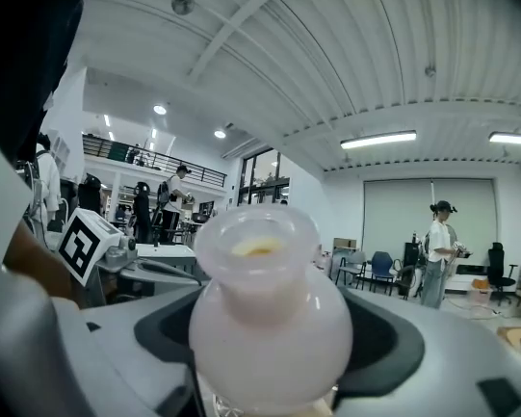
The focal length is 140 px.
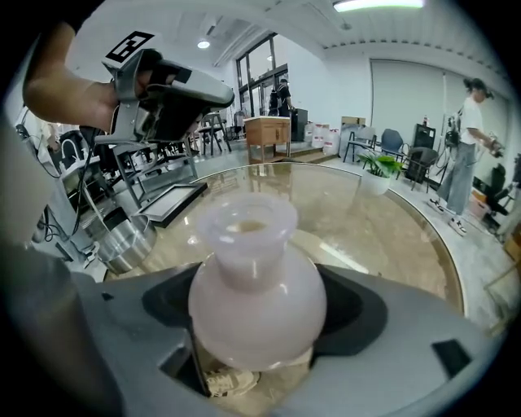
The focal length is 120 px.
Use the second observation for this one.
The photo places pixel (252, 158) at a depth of 1.90 m.
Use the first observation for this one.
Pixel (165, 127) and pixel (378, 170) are 8.80 m apart.
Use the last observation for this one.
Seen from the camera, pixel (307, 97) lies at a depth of 2.75 m.
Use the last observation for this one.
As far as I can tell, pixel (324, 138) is 2.29 m from the camera.
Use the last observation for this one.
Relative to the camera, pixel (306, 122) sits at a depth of 2.77 m.
